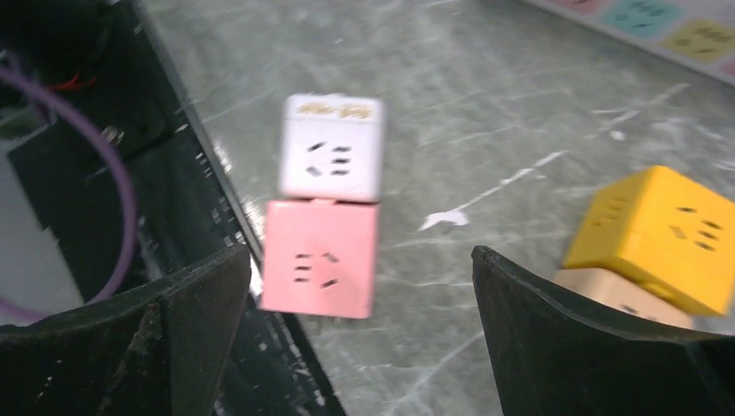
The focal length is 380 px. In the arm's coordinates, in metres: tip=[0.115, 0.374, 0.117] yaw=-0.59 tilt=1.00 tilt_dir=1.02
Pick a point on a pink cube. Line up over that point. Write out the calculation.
Pink cube: at (320, 231)
Going straight down, the gripper lands at: (370, 253)
Error right in the image ≈ -0.026 m
Error up in the image ≈ 0.012 m
Image right, in the arm's axes = (cos(yaw), sin(yaw)) = (cos(-0.59), sin(-0.59)) = (0.831, -0.556)
Image up, in the arm's axes = (-sin(yaw), cos(yaw)) = (0.556, 0.831)
Move = error right × image right + error up × image up = -0.026 × (0.831, -0.556) + 0.012 × (0.556, 0.831) = (-0.015, 0.024) m
Target = tip + move = (0.115, 0.374) + (-0.015, 0.024) = (0.100, 0.398) m
Distance to move = √((-0.015)² + 0.024²) = 0.028 m
Lined up to begin with (within 0.02 m)? 0.028 ≥ 0.02, so no
